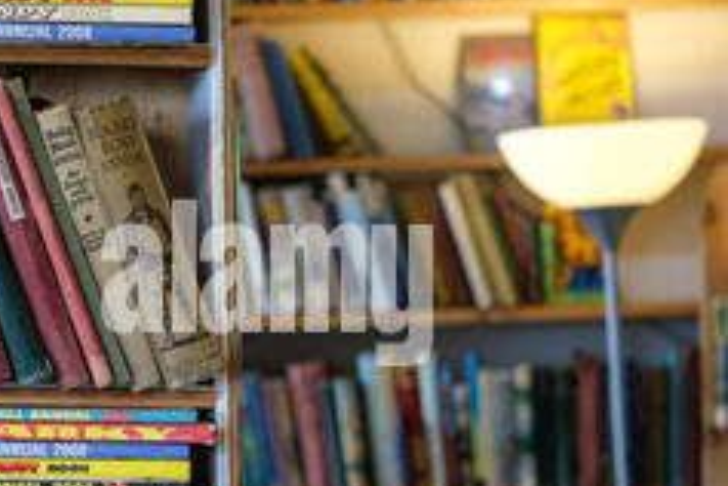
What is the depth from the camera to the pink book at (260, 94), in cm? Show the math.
Opposite edges: (236, 27), (270, 161)
Physical size parallel to the image plane ~ 25.5 cm
Size in the image = sqrt((270 - 236)**2 + (161 - 27)**2) = 138 px
Focal length ~ 1960 px
Depth = focal length * physical size / size in the image = 1960 * 25.5 / 138 = 362.2 cm
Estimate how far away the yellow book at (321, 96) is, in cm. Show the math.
Opposite edges: (296, 48), (348, 157)
Physical size parallel to the image plane ~ 22.5 cm
Size in the image = sqrt((348 - 296)**2 + (157 - 48)**2) = 121 px
Depth = focal length * physical size / size in the image = 1960 * 22.5 / 121 = 364.5 cm
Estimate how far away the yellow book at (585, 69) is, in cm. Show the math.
Opposite edges: (584, 14), (584, 123)
Physical size parallel to the image plane ~ 20.5 cm
Size in the image = 123 - 14 = 109 px
Depth = focal length * physical size / size in the image = 1960 * 20.5 / 109 = 368.6 cm
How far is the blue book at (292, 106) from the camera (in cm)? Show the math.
Opposite edges: (272, 39), (302, 159)
Physical size parallel to the image plane ~ 22.7 cm
Size in the image = sqrt((302 - 272)**2 + (159 - 39)**2) = 124 px
Depth = focal length * physical size / size in the image = 1960 * 22.7 / 124 = 358.8 cm
